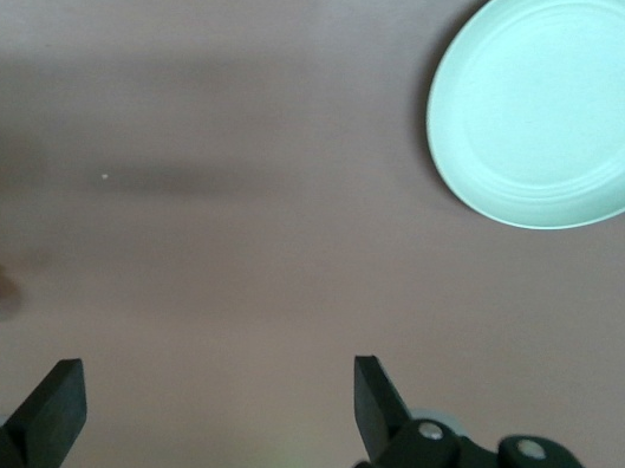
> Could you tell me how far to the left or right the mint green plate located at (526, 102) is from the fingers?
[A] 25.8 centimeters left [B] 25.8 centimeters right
[B] 25.8 centimeters right
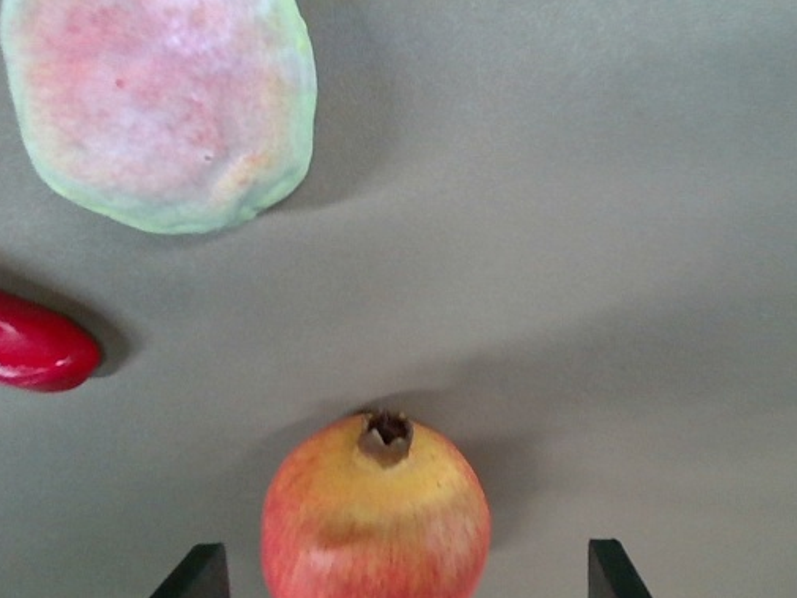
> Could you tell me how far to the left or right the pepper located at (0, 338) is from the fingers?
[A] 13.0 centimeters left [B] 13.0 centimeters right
[A] 13.0 centimeters left
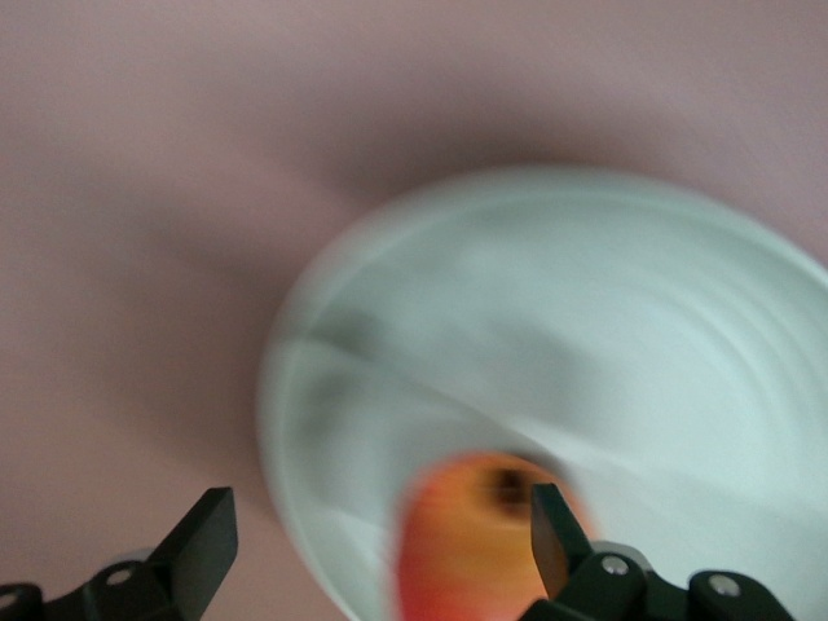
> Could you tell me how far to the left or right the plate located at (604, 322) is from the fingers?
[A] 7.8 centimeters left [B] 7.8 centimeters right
[B] 7.8 centimeters right
